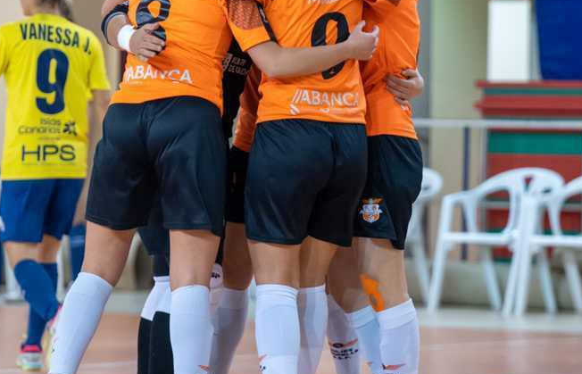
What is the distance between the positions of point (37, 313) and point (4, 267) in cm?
858

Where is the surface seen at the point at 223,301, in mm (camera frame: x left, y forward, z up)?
(189, 8354, -320)

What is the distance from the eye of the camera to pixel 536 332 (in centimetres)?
1537

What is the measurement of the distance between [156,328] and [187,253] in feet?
1.39

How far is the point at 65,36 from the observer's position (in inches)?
466

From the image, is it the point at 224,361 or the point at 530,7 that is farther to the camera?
the point at 530,7

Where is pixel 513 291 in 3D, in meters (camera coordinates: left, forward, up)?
(-1.32, 17.70, -0.62)

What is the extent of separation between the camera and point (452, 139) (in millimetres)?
24769

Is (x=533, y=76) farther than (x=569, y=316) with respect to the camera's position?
Yes

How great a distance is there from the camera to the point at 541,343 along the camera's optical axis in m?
14.2

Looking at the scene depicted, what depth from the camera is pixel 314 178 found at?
24.7 ft

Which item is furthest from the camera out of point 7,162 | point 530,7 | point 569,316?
point 530,7

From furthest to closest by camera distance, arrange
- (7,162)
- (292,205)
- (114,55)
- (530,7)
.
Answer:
(530,7) → (114,55) → (7,162) → (292,205)

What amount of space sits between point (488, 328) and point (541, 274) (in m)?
2.42

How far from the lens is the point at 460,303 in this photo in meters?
19.0

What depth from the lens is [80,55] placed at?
1192 centimetres

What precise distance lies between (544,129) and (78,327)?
40.8ft

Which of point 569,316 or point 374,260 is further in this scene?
point 569,316

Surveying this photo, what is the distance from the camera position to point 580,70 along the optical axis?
23330 millimetres

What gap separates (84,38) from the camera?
11999 millimetres

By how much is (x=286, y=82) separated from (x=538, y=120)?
41.7 ft

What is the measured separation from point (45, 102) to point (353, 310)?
3.50 meters

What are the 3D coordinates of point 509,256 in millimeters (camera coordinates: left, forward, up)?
(-1465, 20043, -467)
